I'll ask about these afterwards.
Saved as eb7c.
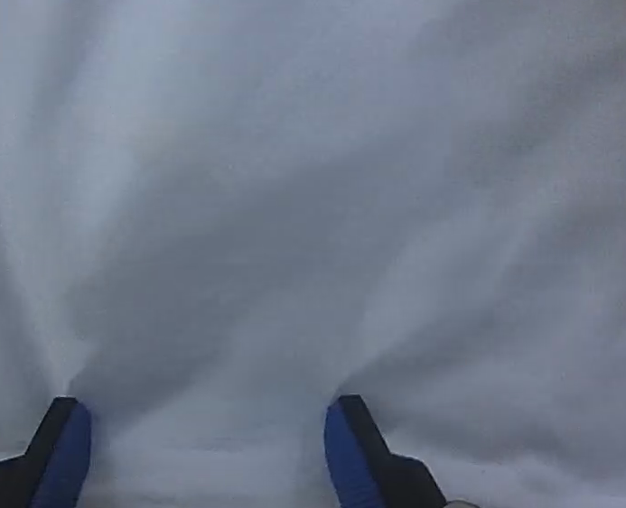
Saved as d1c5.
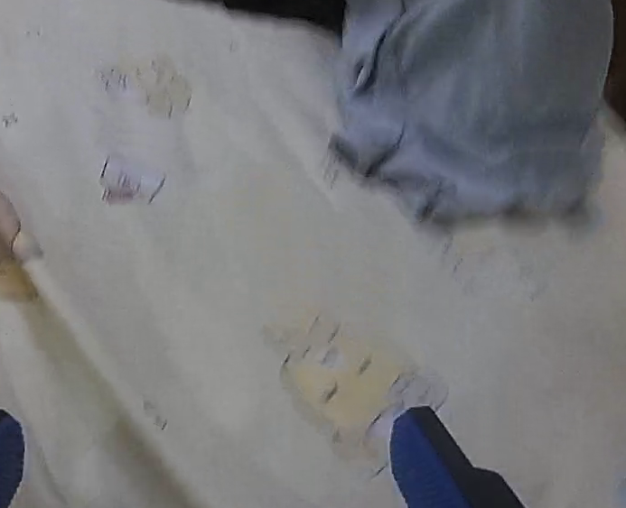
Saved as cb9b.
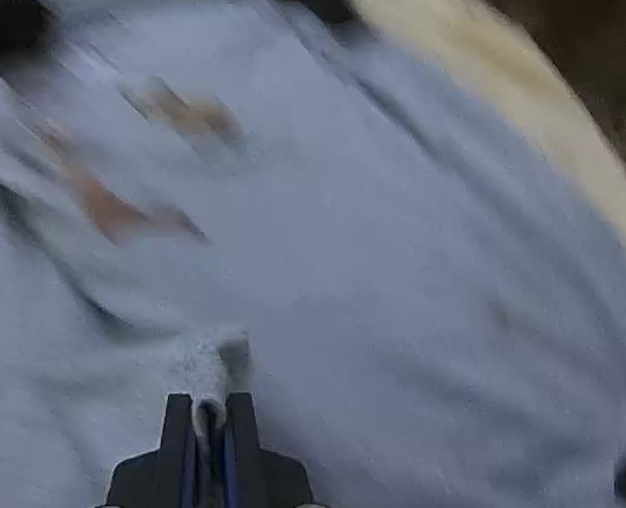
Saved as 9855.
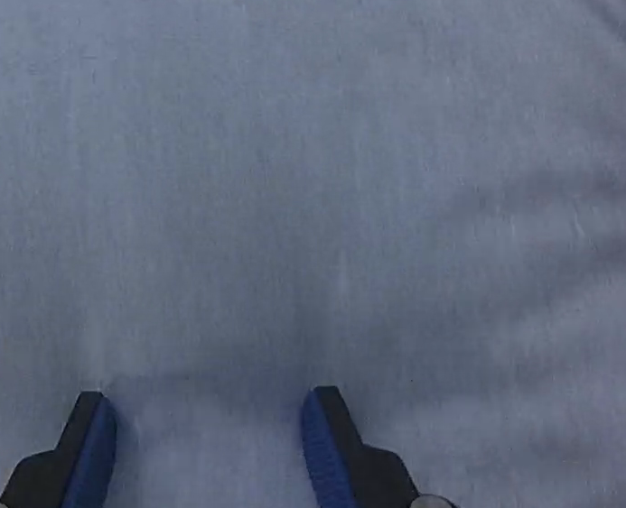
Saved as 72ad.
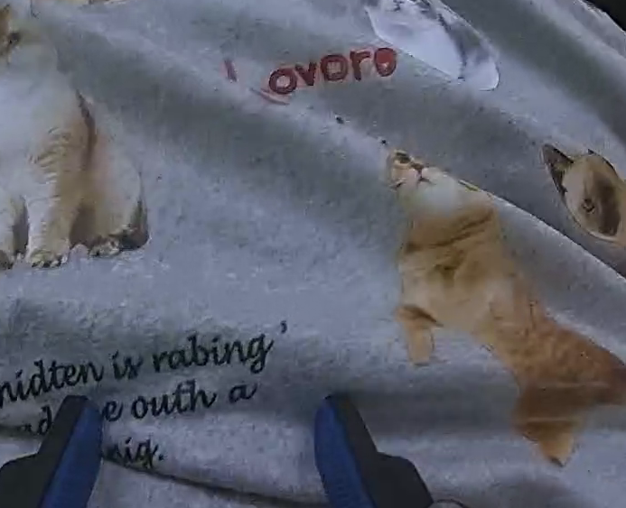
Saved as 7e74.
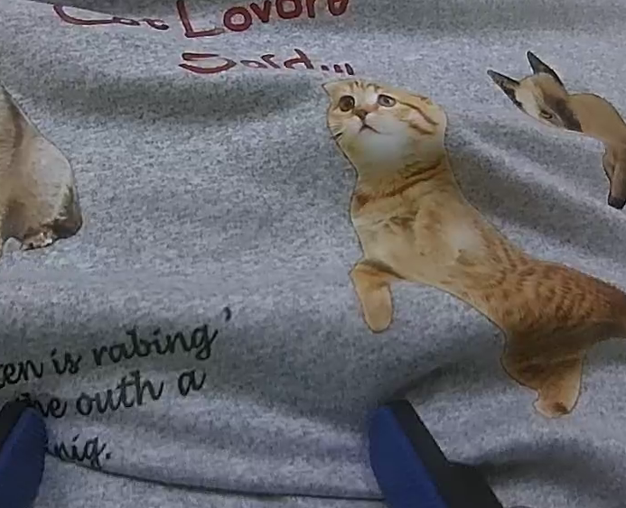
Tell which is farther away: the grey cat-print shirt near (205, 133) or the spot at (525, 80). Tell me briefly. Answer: The spot at (525, 80), by depth.
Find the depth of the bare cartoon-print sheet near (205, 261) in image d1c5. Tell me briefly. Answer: About 8.6 in from the camera.
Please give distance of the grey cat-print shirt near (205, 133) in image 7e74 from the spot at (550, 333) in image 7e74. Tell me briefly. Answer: Best guess: 3.7 in.
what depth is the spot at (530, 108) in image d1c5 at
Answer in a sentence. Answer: It's 12.8 in away.
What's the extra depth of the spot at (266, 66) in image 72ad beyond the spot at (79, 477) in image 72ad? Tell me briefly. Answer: Around 2.1 in deeper.
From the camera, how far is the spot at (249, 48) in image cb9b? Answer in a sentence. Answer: That's 15.8 in.
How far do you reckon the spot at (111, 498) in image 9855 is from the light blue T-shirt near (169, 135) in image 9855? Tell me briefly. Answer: Roughly 3.7 in.
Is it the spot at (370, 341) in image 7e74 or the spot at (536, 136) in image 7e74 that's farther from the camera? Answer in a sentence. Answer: The spot at (536, 136) in image 7e74 is the farther one.
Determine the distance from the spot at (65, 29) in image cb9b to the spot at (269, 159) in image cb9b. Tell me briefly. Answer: Around 9.2 in.
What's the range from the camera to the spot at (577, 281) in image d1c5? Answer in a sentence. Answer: The depth is 11.1 in.
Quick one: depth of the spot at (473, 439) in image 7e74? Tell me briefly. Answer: Roughly 4.4 in.
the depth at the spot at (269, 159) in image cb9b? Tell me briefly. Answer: 12.5 in from the camera.
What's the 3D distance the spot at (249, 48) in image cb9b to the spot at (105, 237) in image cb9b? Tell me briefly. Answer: Approximately 8.5 in.
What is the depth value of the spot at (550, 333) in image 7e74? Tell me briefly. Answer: About 4.9 in.
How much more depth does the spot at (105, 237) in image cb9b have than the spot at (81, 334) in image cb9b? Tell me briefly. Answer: by 1.4 in
